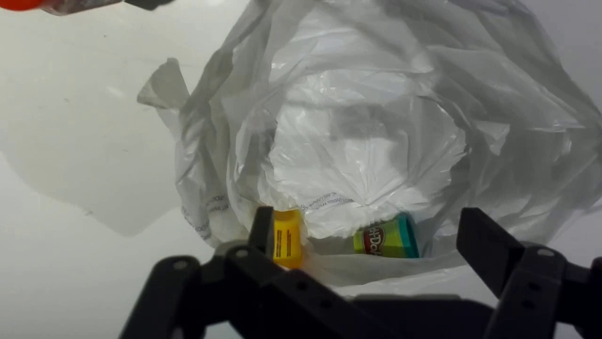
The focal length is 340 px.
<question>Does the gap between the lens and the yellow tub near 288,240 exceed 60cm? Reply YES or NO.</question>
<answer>NO.</answer>
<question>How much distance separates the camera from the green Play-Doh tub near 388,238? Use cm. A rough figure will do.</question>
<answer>That's 33cm.</answer>
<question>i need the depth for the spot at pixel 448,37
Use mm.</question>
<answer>237mm, roughly.</answer>
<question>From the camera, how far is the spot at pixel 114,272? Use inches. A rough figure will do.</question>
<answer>17in from the camera.</answer>
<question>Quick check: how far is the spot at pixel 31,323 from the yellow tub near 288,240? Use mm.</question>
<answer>I'd say 423mm.</answer>
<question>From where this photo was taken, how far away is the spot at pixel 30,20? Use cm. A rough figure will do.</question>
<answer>Estimated at 27cm.</answer>
